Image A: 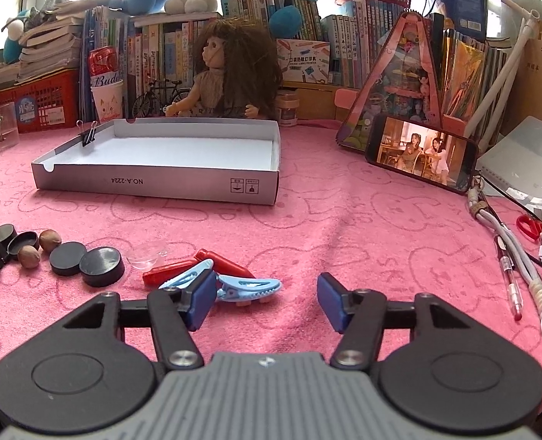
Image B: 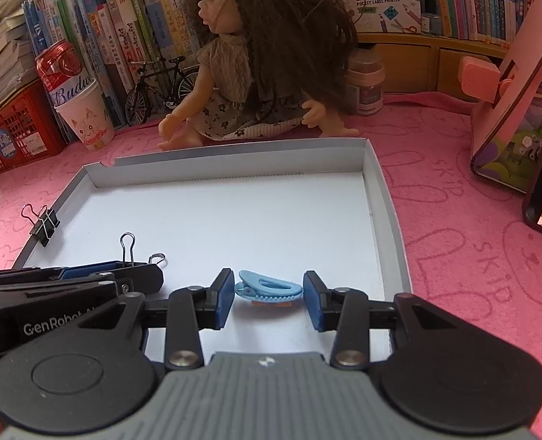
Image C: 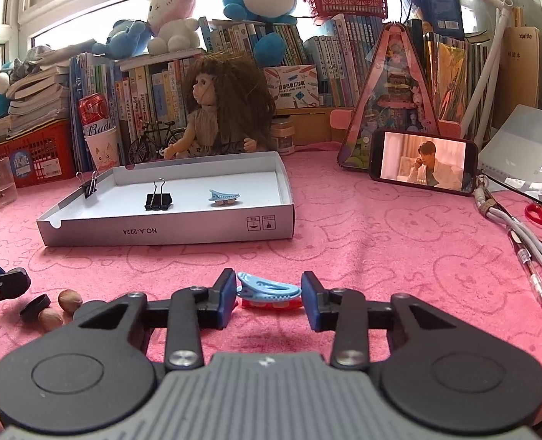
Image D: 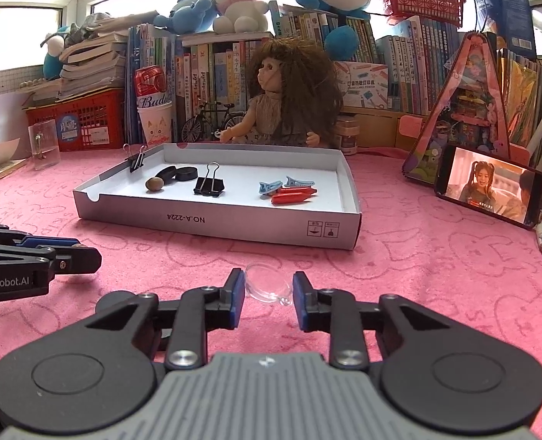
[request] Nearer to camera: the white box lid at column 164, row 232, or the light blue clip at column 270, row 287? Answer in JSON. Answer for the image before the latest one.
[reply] {"value": "light blue clip"}
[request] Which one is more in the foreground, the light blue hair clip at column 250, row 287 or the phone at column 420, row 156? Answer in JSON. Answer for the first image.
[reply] {"value": "light blue hair clip"}
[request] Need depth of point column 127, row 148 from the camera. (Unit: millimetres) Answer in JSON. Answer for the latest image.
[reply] {"value_mm": 600}
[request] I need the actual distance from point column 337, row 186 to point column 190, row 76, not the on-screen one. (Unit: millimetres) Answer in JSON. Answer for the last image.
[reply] {"value_mm": 450}
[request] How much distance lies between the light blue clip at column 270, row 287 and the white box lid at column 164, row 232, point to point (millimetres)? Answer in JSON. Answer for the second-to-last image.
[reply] {"value_mm": 156}
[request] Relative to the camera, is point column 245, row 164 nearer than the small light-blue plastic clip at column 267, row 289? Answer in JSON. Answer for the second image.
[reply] {"value": false}
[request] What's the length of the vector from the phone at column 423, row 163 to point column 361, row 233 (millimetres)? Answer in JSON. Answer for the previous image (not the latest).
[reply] {"value_mm": 201}
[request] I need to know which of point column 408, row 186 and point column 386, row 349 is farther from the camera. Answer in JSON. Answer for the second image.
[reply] {"value": "point column 408, row 186"}
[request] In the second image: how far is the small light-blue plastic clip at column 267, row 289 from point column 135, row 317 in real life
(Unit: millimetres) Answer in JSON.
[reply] {"value_mm": 96}
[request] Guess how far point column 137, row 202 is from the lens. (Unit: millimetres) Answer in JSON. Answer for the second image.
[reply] {"value_mm": 260}
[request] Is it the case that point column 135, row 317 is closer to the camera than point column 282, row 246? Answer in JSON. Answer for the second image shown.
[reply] {"value": true}
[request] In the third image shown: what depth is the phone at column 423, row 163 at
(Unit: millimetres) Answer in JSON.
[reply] {"value_mm": 375}
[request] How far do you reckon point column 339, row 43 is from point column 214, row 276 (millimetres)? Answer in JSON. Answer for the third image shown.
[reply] {"value_mm": 589}
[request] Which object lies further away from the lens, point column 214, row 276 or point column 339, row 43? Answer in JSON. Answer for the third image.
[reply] {"value": "point column 339, row 43"}
